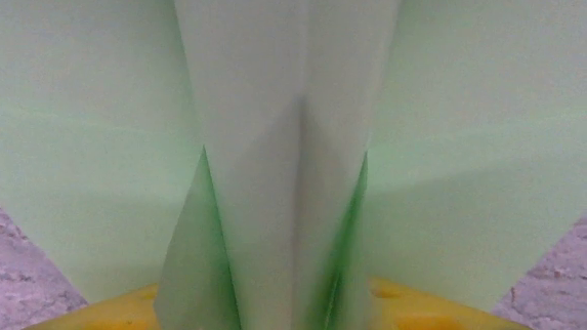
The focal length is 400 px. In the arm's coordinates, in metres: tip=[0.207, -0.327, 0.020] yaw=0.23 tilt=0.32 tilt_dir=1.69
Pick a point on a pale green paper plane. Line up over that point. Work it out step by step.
Pale green paper plane: pixel (187, 62)
Spot straight below the gripper: (269, 295)
Error right in the image ≈ -0.016 m
Error up in the image ≈ 0.053 m
Image right, in the arm's axes = (cos(yaw), sin(yaw)) = (cos(0.23), sin(0.23)) = (0.974, 0.228)
Image up, in the arm's axes = (-sin(yaw), cos(yaw)) = (-0.228, 0.974)
Move = error right × image right + error up × image up = -0.016 × (0.974, 0.228) + 0.053 × (-0.228, 0.974) = (-0.028, 0.048) m
New position = tip + move = (0.207, -0.327) + (-0.028, 0.048) = (0.179, -0.279) m
Length of the move = √((-0.028)² + 0.048²) = 0.056 m
Already lined up (within 0.02 m)? 0.056 ≥ 0.02, so no
